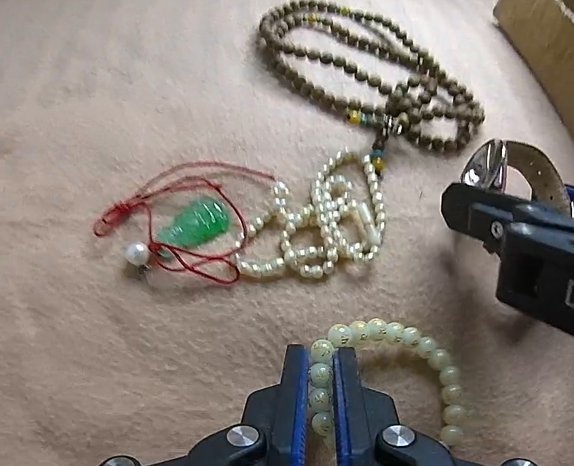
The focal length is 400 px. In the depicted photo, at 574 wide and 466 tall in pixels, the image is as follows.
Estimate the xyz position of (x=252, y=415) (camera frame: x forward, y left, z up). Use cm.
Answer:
(8.8, 0.9, -4.3)

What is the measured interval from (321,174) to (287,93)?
52 mm

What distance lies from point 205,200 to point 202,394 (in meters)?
0.07

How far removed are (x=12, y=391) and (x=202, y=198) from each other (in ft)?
0.35

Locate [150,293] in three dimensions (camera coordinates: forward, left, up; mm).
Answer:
(137, 49, -21)

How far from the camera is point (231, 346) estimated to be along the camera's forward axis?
0.434ft

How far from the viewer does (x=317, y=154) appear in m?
0.17

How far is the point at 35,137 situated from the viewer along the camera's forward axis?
16.0 cm

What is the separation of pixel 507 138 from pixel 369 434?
0.614ft

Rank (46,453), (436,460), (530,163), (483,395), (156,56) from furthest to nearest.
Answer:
(156,56) → (530,163) → (483,395) → (46,453) → (436,460)

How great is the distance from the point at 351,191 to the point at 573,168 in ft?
0.50

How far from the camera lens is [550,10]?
191mm

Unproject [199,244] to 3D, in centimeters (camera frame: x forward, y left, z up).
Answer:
(14.7, 3.3, -0.4)

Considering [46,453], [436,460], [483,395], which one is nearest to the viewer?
[436,460]

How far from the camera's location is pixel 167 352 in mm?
129

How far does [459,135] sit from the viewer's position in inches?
7.34

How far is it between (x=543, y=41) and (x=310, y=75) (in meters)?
0.17

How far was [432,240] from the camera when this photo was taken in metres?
0.16

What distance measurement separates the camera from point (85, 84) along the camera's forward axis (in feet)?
0.58

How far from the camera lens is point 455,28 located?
245 millimetres

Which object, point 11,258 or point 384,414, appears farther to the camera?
point 11,258

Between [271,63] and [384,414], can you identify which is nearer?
[384,414]

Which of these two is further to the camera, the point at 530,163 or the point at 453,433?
the point at 530,163
